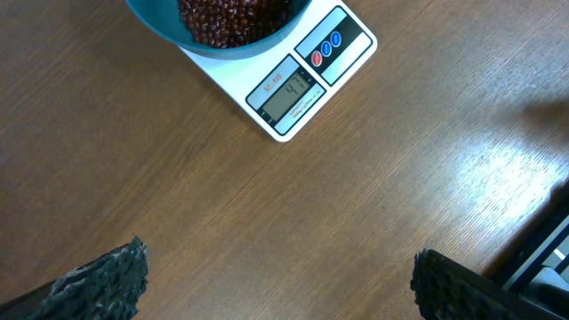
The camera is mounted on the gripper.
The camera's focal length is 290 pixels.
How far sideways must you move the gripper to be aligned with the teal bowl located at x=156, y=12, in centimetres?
Left: 11.3 centimetres.
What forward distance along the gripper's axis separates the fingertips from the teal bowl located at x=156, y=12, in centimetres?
21.5 centimetres.
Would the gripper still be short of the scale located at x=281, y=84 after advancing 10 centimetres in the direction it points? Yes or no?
Yes.
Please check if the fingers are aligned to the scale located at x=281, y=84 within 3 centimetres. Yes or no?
Yes.
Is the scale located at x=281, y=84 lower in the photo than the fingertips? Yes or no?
No.
